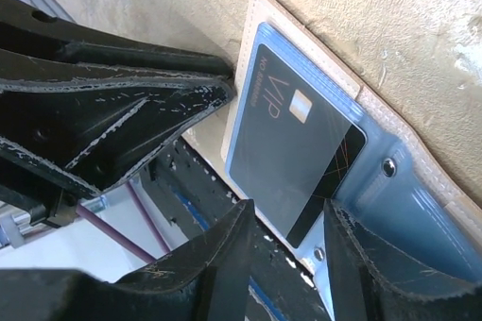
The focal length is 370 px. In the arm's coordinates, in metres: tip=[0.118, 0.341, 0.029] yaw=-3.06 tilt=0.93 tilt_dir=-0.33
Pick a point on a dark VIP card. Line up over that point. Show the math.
Dark VIP card: pixel (297, 147)
Spot straight below the gripper: (306, 198)
Offset right in the image ≈ -0.006 m
Offset up in the image ≈ 0.022 m
Image right, in the arm's axes = (cos(yaw), sin(yaw)) = (cos(-3.06), sin(-3.06)) = (-0.997, -0.082)
Image up, in the arm's axes = (-sin(yaw), cos(yaw)) = (0.082, -0.997)
Move = offset right * image right + offset up * image up = -0.006 * (-0.997, -0.082) + 0.022 * (0.082, -0.997) = (0.008, -0.021) m
Target = tip + move = (0.118, 0.341) + (0.008, -0.021) = (0.126, 0.320) m
Length of the move = sqrt(0.008^2 + (-0.021)^2) = 0.022 m
Already lined up (within 0.02 m)? 0.022 >= 0.02, so no
